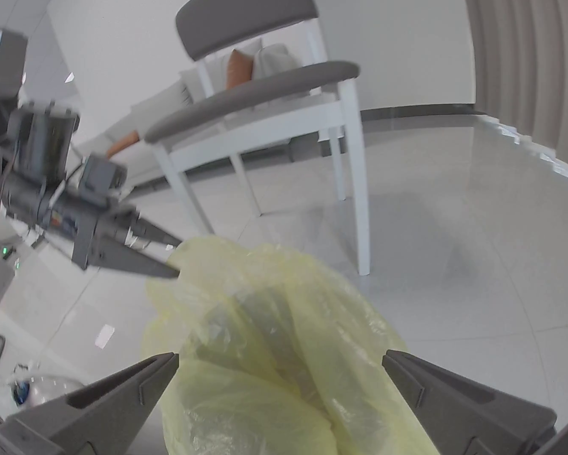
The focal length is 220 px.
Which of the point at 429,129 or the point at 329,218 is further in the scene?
the point at 429,129

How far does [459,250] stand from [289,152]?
3.386 feet

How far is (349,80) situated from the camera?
0.951 feet

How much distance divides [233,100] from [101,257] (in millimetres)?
269

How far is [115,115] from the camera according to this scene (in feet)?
6.722

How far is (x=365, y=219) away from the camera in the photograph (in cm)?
43.0

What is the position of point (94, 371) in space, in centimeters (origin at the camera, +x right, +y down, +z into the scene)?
(-56.1, 41.2, 43.8)

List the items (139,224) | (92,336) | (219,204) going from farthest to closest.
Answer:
(219,204) → (92,336) → (139,224)

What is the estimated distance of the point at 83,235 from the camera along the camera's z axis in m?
0.147

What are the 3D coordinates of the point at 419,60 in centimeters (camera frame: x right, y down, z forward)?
(103.1, -128.9, 131.7)

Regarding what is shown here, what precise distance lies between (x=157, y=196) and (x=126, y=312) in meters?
1.195

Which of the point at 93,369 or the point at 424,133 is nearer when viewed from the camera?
the point at 93,369

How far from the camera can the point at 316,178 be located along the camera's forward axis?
3.427ft

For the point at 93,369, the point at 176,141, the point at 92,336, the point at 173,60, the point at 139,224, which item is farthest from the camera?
the point at 173,60

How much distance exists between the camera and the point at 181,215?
1.139 metres

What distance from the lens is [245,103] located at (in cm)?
30.4

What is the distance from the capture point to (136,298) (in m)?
0.661

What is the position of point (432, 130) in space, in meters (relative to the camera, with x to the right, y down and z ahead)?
(0.981, -0.652, 1.249)

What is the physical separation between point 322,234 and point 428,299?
36.4 centimetres

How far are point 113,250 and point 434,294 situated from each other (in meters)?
0.564

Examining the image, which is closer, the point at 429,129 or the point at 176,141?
the point at 176,141

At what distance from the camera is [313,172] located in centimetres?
110.4

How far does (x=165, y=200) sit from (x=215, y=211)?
64.5 cm
